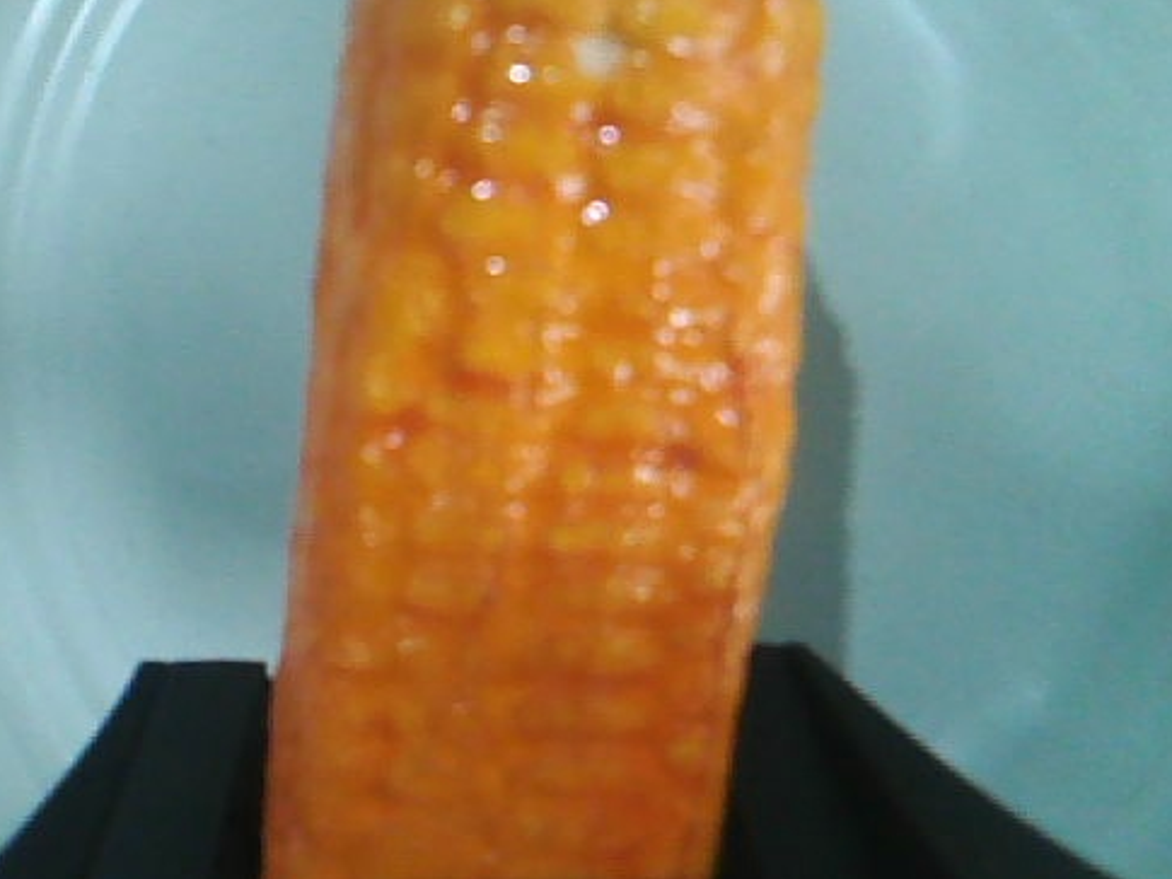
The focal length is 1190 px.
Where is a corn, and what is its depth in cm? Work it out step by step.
Pixel: (557, 341)
Edge pixels: (307, 426), (784, 474)
Size in pixels = sqrt((784 - 307)^2 + (474 - 426)^2) = 479 px
True size: about 3.5 cm
Distance = focal length * true size / size in pixels = 1190 * 3.5 / 479 = 8.7 cm
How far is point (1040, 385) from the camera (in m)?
0.139
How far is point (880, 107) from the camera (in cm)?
14.2
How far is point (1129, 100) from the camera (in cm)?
13.3
